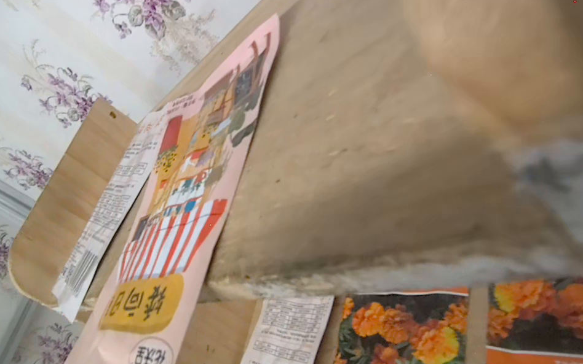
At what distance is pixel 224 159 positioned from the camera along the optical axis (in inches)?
7.46

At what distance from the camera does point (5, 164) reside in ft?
2.216

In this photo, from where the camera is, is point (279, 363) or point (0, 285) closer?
point (279, 363)

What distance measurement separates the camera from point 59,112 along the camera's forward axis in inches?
22.67

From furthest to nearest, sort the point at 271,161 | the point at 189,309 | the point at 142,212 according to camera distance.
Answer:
the point at 142,212, the point at 271,161, the point at 189,309

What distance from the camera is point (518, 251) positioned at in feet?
0.279

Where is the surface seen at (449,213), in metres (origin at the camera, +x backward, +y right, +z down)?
(-0.095, 0.030, 0.006)

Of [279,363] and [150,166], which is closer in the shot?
[150,166]

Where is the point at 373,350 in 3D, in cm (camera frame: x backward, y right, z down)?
(-34.3, 5.8, 12.2)

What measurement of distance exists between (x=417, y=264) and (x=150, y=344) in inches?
3.88

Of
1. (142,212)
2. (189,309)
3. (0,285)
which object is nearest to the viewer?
(189,309)

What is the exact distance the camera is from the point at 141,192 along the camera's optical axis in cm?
27.1

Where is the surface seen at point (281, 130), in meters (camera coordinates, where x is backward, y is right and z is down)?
(-0.170, -0.006, -0.019)

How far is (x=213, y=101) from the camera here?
240 mm

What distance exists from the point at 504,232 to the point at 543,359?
23.3 cm

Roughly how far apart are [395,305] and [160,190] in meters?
0.215

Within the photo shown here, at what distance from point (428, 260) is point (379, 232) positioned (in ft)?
0.045

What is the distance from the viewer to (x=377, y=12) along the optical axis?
162 mm

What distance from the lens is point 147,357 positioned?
141 mm

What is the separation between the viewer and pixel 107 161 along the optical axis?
40.0cm

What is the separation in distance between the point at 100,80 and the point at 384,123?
1.676ft

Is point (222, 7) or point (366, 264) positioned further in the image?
point (222, 7)

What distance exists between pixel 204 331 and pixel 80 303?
0.667 feet
